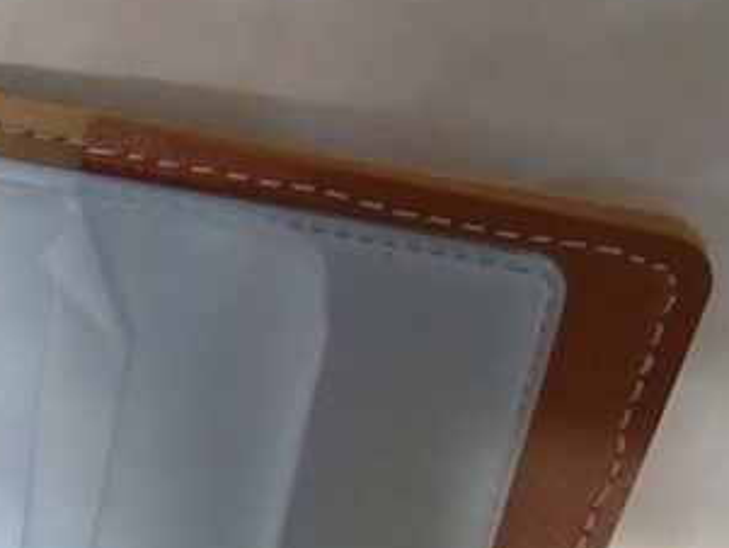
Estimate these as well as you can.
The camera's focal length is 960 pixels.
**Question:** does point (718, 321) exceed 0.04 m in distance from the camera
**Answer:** Yep.

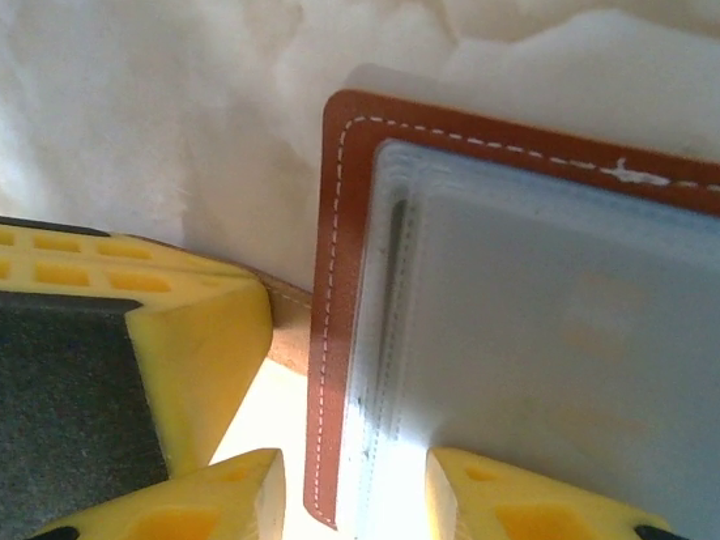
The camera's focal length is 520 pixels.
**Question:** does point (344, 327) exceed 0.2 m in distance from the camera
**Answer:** Nope.

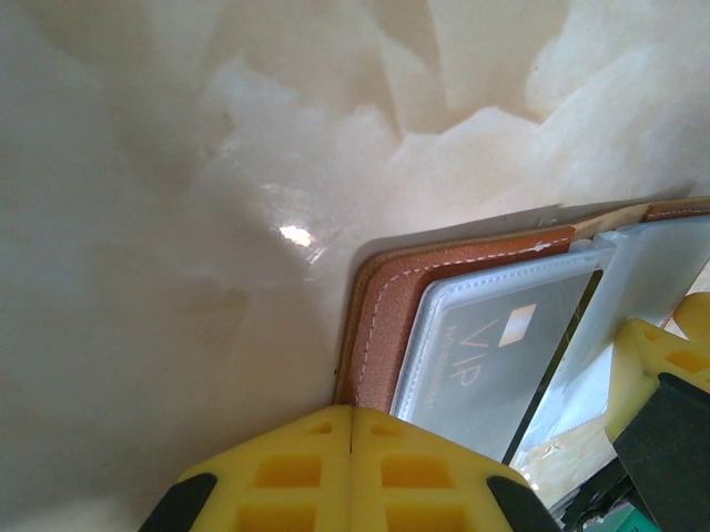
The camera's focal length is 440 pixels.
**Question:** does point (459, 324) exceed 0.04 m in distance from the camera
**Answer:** Yep.

